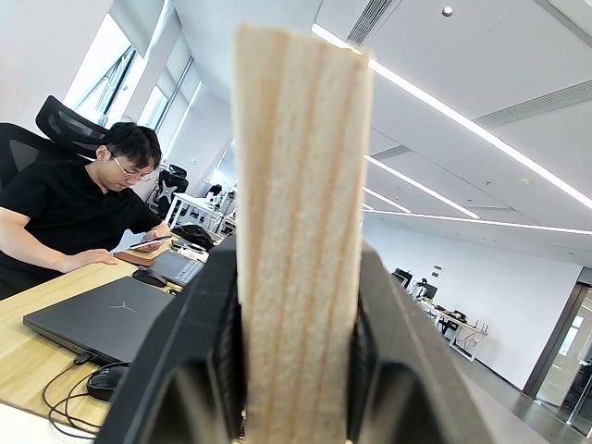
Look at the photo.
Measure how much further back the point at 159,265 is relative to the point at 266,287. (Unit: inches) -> 39.2 in
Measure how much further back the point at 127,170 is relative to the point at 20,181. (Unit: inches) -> 7.5 in
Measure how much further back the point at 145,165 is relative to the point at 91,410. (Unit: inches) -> 29.2 in
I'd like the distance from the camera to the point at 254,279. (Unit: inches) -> 2.4 in
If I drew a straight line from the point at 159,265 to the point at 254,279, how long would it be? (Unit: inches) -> 44.1 in
